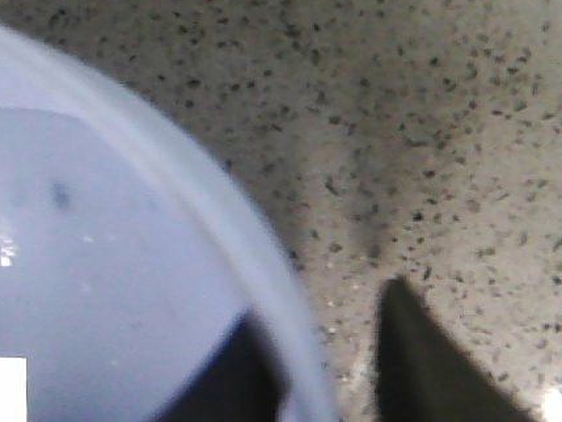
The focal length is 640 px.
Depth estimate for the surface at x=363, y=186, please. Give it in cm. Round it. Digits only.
14
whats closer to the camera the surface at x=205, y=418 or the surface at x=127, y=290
surface at x=205, y=418
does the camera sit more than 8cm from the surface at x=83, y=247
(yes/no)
yes
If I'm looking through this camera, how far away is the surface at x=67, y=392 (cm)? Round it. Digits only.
16
